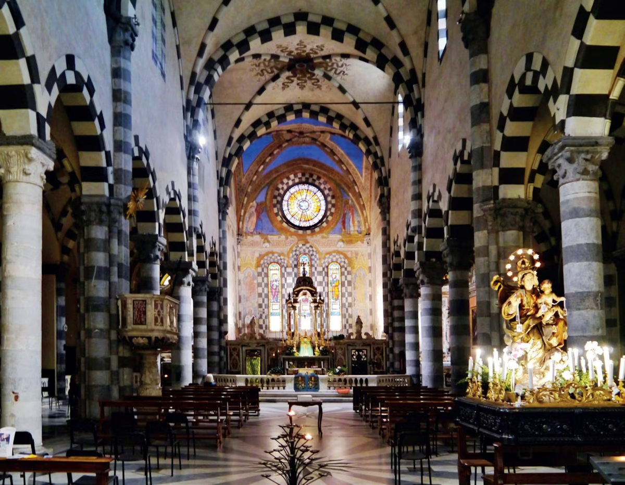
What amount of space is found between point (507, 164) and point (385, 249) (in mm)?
18108

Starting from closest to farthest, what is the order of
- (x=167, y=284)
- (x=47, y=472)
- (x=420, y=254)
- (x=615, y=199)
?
(x=47, y=472)
(x=615, y=199)
(x=420, y=254)
(x=167, y=284)

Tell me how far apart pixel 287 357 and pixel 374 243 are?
9.33 meters

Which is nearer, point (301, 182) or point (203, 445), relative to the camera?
point (203, 445)

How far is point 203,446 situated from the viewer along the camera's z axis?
1482cm

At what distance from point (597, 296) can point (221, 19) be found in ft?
58.3

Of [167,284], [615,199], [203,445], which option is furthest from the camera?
[167,284]

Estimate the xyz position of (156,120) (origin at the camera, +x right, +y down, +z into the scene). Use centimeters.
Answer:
(-425, -333, 2108)

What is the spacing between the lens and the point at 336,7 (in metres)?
26.7

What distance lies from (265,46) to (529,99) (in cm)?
1567

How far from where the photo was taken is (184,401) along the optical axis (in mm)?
14844

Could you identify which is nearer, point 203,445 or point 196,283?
point 203,445

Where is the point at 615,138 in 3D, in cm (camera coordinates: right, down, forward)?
(729, -251, 1858)

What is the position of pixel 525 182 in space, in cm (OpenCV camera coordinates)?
(451, -126, 1633)

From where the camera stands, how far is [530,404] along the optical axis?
8352 millimetres

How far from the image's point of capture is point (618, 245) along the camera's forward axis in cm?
2055

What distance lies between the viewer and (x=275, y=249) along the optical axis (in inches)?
1761

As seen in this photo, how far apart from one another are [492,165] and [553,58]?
386cm

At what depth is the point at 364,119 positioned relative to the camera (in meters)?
33.5

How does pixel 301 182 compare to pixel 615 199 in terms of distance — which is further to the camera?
pixel 301 182

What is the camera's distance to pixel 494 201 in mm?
16203

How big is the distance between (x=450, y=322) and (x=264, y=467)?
404 inches

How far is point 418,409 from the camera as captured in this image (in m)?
15.8
